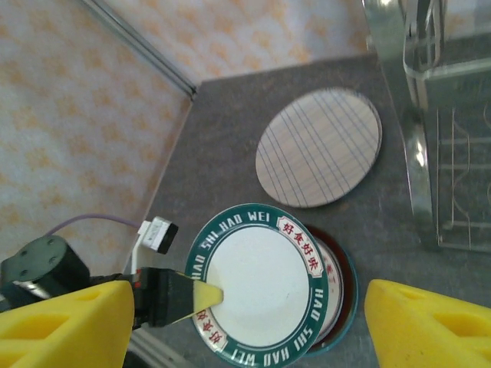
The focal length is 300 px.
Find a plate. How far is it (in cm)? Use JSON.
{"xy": [317, 149], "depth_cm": 58.9}
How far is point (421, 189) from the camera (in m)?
0.303
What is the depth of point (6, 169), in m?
0.643
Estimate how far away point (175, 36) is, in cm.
78.4
